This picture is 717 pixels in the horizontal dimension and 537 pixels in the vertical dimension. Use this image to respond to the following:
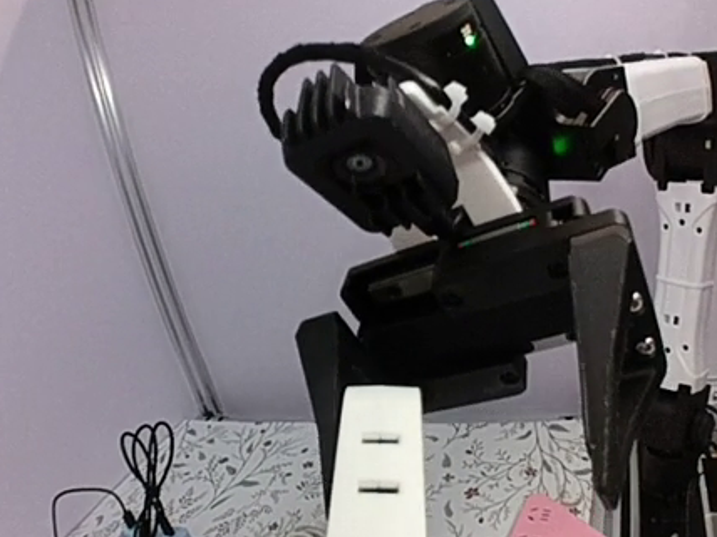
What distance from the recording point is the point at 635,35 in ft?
1.903

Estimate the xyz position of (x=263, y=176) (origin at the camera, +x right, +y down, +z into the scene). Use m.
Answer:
(-0.140, -0.137, 0.835)

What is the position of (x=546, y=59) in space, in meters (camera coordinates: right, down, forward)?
(0.224, -0.253, 0.631)

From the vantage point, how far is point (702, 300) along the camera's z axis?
1.498ft

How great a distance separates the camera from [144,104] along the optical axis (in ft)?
2.851

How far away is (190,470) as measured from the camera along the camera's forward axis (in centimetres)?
82.4

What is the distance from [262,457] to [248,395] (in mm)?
209

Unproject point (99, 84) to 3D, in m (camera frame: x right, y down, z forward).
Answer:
(-0.437, -0.314, 0.868)

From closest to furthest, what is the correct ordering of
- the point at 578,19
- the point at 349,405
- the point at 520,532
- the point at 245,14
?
the point at 349,405 → the point at 520,532 → the point at 578,19 → the point at 245,14

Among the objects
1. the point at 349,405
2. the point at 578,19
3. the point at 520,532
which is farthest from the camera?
the point at 578,19

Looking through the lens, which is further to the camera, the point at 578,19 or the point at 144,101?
the point at 144,101

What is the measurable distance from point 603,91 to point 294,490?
0.634 m

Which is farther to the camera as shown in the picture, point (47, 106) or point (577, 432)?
point (47, 106)

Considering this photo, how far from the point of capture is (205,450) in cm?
87.4

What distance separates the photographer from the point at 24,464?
2.219 feet

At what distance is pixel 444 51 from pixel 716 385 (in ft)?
2.209

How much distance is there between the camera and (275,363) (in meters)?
0.961

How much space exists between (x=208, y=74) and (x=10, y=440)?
60.1cm

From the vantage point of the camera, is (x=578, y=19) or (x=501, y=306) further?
(x=578, y=19)

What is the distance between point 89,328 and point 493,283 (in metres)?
0.796

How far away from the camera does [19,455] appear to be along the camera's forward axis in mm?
671

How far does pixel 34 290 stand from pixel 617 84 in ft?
2.544

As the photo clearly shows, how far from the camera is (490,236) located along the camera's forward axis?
196 mm
